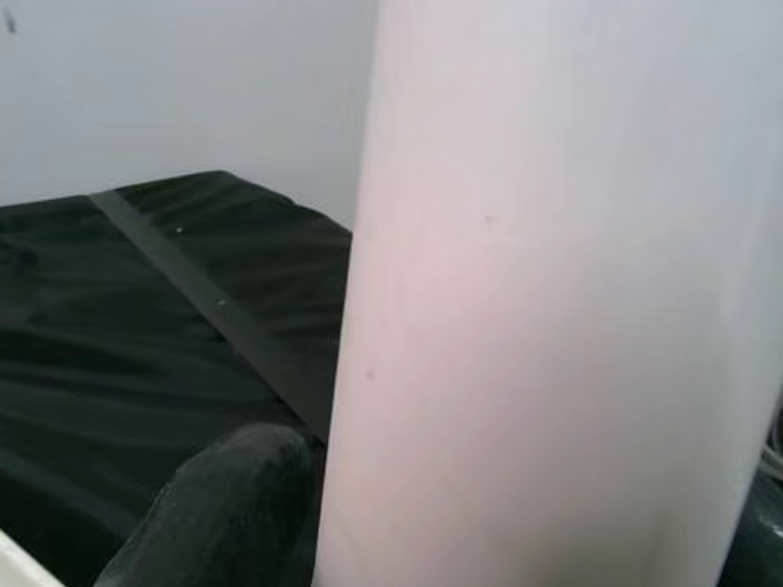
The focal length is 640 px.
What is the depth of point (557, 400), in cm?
5.2
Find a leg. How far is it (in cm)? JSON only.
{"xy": [552, 316], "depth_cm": 5.2}
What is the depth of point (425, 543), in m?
0.06
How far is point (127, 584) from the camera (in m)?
0.06
